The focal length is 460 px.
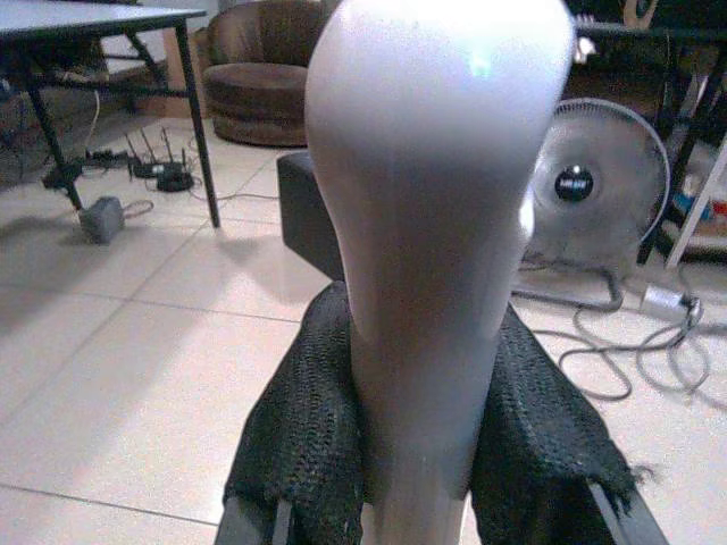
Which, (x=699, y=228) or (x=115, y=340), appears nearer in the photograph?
(x=115, y=340)

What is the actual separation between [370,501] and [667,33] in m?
1.31

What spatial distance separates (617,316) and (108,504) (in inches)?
44.06

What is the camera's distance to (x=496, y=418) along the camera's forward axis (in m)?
0.06

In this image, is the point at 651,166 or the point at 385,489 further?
the point at 651,166

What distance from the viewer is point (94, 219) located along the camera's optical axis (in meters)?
1.31

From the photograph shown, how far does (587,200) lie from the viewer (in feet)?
3.62

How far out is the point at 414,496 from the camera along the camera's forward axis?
71 mm

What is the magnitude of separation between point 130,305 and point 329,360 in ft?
3.88

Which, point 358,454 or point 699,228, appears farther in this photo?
point 699,228

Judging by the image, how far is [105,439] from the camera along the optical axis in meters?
0.81

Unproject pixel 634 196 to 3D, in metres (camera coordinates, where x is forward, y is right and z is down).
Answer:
(1.084, 0.628, -0.188)

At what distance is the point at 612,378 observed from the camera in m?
0.95

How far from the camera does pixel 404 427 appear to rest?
0.200ft

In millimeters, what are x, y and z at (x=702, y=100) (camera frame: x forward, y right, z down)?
(1154, 841, -445)

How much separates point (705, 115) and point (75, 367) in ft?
5.18

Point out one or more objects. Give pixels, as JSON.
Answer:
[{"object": "handle", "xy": [432, 228]}]

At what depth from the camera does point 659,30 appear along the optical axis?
103.1 cm
